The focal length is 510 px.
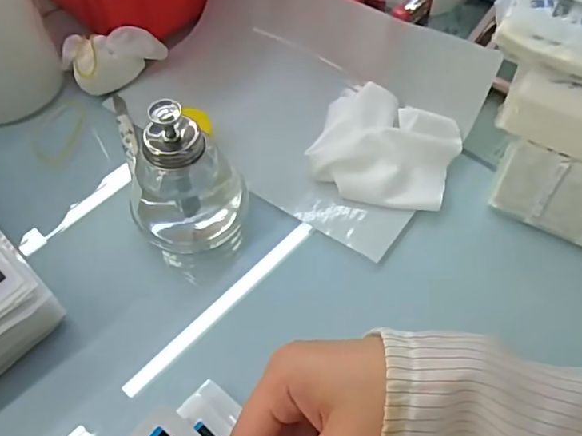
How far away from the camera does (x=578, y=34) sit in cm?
28.9

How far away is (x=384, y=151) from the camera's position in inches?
15.29

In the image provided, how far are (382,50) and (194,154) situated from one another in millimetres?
186

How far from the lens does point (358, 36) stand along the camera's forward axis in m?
0.41

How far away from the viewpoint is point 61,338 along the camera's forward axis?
329 mm

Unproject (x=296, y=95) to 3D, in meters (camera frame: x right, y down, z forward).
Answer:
(0.005, -0.100, 0.433)

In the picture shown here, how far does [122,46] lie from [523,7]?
309mm

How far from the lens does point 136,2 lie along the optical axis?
459 millimetres

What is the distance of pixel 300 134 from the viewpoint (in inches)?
16.55

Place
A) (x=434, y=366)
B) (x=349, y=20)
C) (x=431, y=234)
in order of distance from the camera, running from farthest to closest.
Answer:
(x=349, y=20), (x=431, y=234), (x=434, y=366)

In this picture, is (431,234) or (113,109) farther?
(113,109)

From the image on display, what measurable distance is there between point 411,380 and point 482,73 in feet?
0.92

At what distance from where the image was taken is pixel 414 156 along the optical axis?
39.0 centimetres

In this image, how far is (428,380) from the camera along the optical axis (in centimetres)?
20.0

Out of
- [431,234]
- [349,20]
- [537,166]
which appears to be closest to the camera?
[537,166]

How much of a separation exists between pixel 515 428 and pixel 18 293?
0.893ft

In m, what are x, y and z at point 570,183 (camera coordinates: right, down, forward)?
(0.184, -0.021, 0.336)

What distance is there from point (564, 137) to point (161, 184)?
0.850ft

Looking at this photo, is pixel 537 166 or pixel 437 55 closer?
pixel 537 166

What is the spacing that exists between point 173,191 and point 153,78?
0.509 ft

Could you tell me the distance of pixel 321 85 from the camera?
433mm

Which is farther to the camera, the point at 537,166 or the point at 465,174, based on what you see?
the point at 465,174

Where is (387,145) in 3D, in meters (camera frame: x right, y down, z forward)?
(0.073, -0.053, 0.389)
